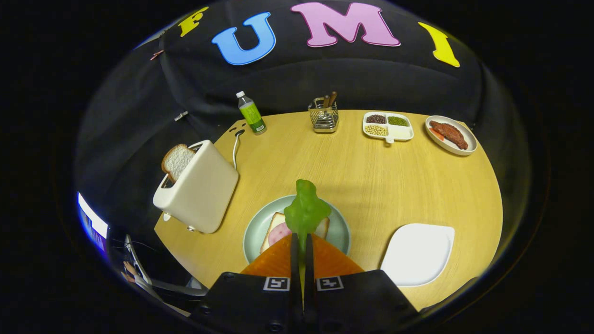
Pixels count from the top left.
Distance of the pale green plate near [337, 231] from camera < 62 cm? yes
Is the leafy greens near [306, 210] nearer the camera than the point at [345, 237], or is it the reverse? leafy greens near [306, 210]
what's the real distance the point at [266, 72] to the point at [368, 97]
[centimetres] 45.1
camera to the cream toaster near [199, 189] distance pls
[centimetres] 28.9
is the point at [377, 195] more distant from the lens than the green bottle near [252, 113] no
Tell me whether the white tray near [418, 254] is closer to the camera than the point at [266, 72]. yes
